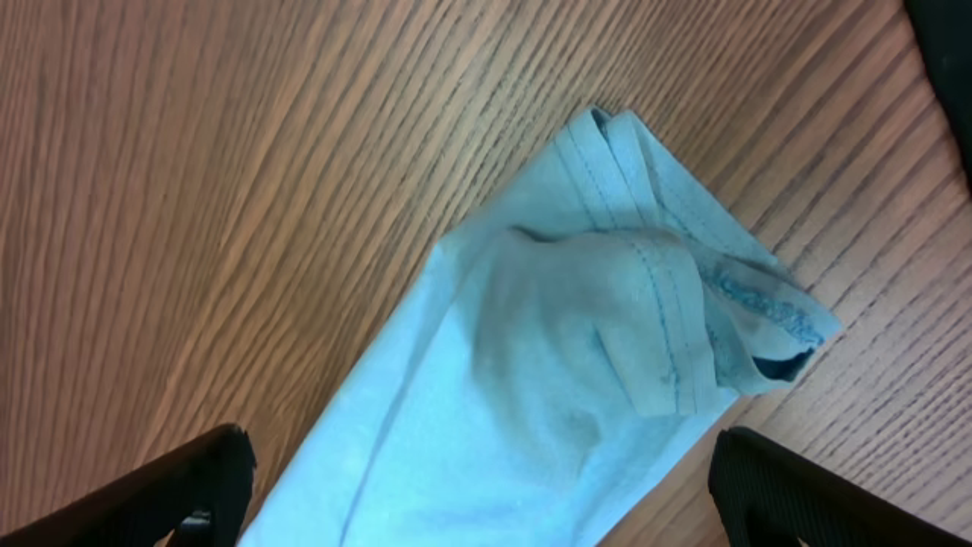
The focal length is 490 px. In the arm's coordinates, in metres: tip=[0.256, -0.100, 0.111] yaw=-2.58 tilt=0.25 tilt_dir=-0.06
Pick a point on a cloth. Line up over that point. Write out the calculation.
Cloth: pixel (599, 312)
Going straight down, the gripper lands at: (528, 312)
Gap right in the image ≈ 0.023 m
Gap up in the image ≈ 0.004 m
Image right, in the arm's axes = (cos(yaw), sin(yaw)) = (cos(-2.58), sin(-2.58)) = (-0.846, -0.533)
Image up, in the arm's axes = (-sin(yaw), cos(yaw)) = (0.533, -0.846)
Move = gap right × image right + gap up × image up = 0.023 × (-0.846, -0.533) + 0.004 × (0.533, -0.846) = (-0.017, -0.016) m
Goal = tip + move = (0.256, -0.100) + (-0.017, -0.016) = (0.239, -0.116) m
Length of the move = √((-0.017)² + (-0.016)²) = 0.023 m
Lined up to begin with (within 0.02 m)? 0.023 ≥ 0.02, so no
